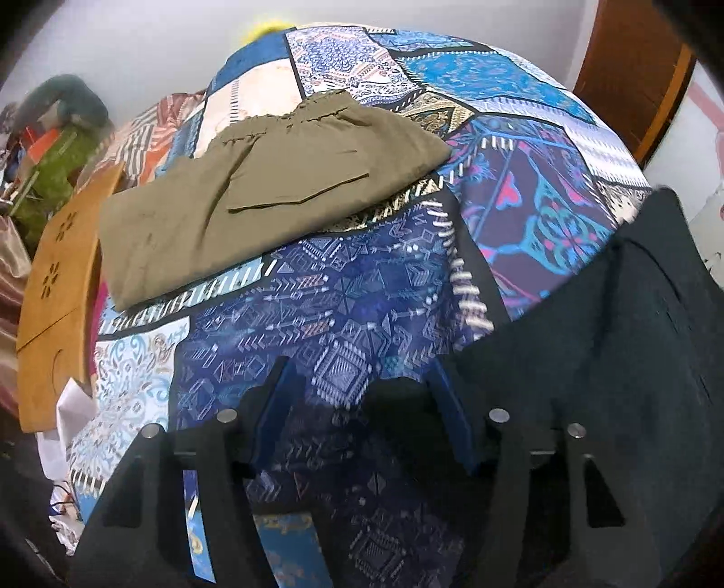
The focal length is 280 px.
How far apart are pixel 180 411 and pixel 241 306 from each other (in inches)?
3.26

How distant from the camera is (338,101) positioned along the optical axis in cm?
25.6

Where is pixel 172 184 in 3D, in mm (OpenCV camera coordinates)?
(-187, -105, 212)

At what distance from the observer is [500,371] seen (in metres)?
0.124

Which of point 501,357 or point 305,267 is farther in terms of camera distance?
point 305,267

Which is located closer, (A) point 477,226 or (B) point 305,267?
(A) point 477,226

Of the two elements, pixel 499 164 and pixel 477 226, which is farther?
pixel 499 164

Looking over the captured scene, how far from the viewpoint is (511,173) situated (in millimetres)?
176

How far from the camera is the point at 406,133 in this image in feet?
0.704

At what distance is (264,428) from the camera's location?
72mm

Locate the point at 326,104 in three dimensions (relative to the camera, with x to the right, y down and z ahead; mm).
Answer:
(-40, -208, 256)

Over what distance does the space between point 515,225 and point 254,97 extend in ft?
1.294

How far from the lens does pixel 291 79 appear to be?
0.329 metres

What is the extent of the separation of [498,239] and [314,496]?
0.576 ft

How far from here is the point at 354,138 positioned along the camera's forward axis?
23.3 centimetres

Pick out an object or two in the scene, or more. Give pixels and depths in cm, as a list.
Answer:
- patchwork bedspread [344,317]: 16.6 cm
- khaki pants [254,190]: 20.4 cm

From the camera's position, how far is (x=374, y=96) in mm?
321

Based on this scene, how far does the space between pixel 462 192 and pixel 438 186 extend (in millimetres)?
35
